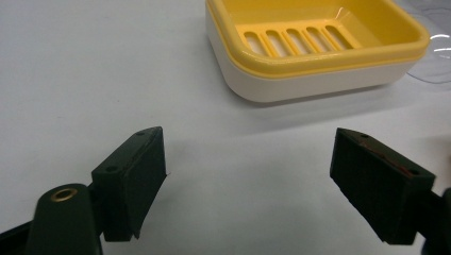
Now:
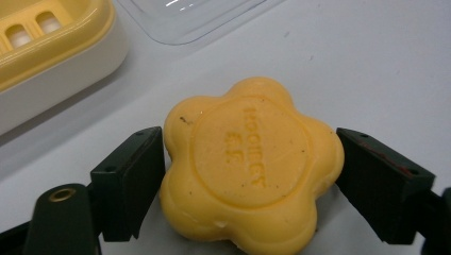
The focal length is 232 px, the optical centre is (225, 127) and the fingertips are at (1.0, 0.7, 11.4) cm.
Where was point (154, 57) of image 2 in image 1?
[407, 84]
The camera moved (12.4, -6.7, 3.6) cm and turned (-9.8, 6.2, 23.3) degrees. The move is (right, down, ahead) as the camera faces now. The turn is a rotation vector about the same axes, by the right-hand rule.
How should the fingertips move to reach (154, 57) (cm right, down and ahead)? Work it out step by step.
In image 1: (407, 84)
Lens distortion: small
Corrected for the turn = (407, 84) rotated by (9.8, -6.2, -23.3) degrees = (342, -18)
Parallax in x = 342 - 154 = 188 px
Pixels from centre = 342 - 225 = 117 px
Depth = (focal length × move right - pixels from centre × move ahead) / parallax = (232 × 12.4 - 117 × 3.6) / 188 = (2876.8 - 421.2) / 188 = 2455.6 / 188 = 13.1 cm
Right of the camera = (x - centre x) × depth / focal length = (154 - 225) × 13.1 / 232 = -4.0 cm
Down from the camera = (y - centre y) × depth / focal length = (57 - 127) × 13.1 / 232 = -4.0 cm
Offset = (right, down, depth) - fingertips = (-4.0, -4.0, 13.1) - (1.0, 0.7, 11.4) = (-5.0, -4.7, 1.7) cm
Between the fingers? no
